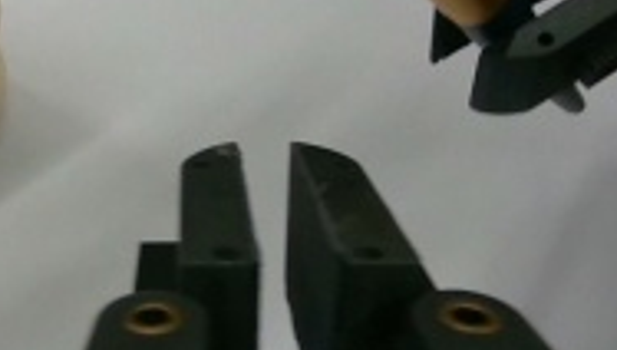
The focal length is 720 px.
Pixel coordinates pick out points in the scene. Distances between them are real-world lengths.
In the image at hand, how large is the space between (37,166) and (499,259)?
0.597 ft

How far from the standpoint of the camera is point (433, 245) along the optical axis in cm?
28.6

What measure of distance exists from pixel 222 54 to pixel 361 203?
0.268 m

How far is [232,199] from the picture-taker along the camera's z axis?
0.092 meters

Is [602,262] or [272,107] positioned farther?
[272,107]

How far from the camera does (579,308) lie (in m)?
0.279

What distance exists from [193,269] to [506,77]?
0.293 ft

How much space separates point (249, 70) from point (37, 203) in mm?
128

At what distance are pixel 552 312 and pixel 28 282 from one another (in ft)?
0.611

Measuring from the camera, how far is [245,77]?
13.35 inches

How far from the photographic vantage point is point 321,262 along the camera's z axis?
8.7 centimetres

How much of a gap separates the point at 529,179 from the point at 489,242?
4.9 cm

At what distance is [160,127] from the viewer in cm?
30.0

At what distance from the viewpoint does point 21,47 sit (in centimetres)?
31.9

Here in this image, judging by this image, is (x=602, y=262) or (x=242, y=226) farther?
(x=602, y=262)

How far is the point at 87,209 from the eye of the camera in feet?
0.846

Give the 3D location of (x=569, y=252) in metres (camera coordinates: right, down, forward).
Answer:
(0.101, 0.030, 0.299)

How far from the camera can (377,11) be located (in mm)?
408

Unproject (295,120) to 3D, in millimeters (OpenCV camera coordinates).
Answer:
(-7, -25, 323)

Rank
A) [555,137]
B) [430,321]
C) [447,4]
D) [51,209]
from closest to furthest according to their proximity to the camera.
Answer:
[430,321] < [447,4] < [51,209] < [555,137]

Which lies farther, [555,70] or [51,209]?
[51,209]

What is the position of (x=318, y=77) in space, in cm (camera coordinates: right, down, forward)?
(0.4, -4.8, 35.1)

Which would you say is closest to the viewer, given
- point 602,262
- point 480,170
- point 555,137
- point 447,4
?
point 447,4
